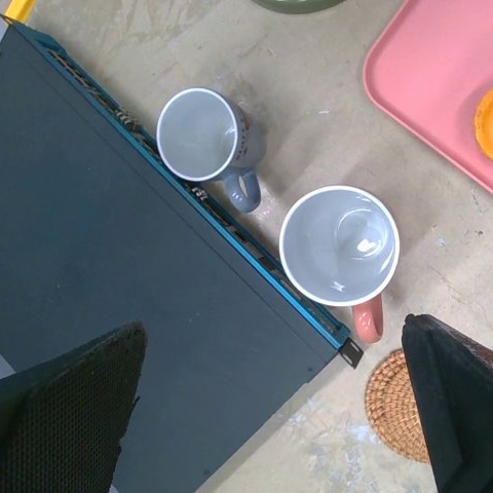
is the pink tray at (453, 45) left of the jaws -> No.
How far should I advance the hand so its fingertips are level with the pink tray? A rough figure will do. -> 28 cm or so.
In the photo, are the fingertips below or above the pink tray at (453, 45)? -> In the photo, the fingertips are below the pink tray at (453, 45).
